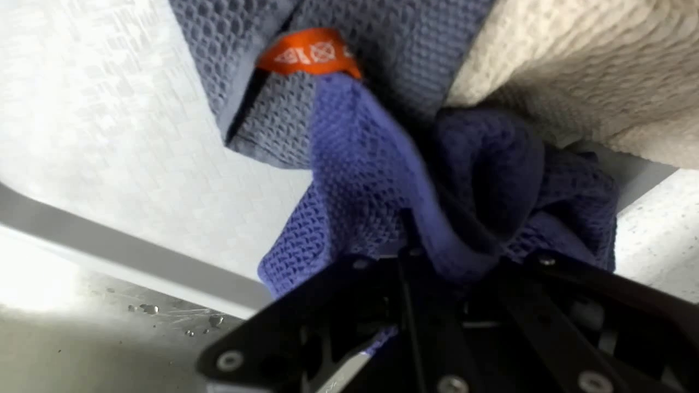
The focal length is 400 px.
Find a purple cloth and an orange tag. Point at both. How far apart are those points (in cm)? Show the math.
Purple cloth: at (360, 158), depth ≈ 14.1 cm
Orange tag: at (312, 53), depth ≈ 12.9 cm
Difference across the image ≈ 3.7 cm
Depth difference = 14.1 - 12.9 = 1.2 cm
Distance = √(difference across the image² + depth difference²) = √(3.7² + 1.2²) = 3.9 cm
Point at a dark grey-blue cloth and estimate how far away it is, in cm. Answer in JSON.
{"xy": [404, 43], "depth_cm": 12.3}
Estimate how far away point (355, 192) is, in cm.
14.6
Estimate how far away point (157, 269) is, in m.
0.225
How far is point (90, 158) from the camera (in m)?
0.191
